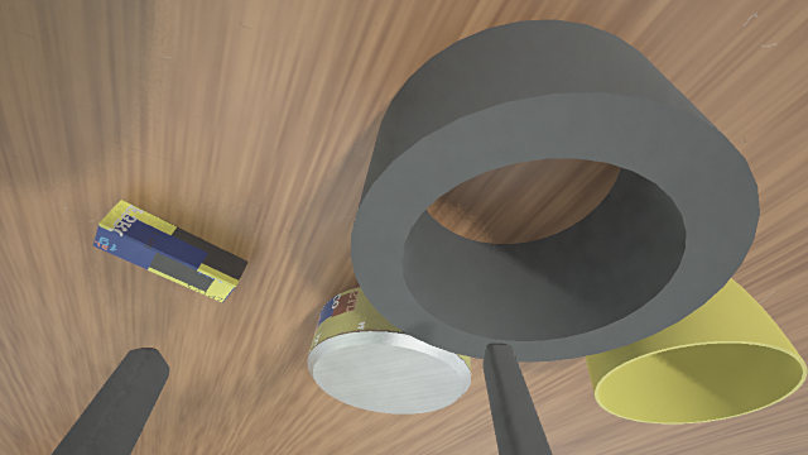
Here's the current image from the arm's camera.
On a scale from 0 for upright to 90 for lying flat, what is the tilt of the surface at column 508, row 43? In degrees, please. 0
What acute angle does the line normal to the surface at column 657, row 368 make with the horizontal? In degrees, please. 8
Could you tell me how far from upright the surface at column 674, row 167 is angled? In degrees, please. 90
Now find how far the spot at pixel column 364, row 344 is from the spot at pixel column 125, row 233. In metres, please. 0.11
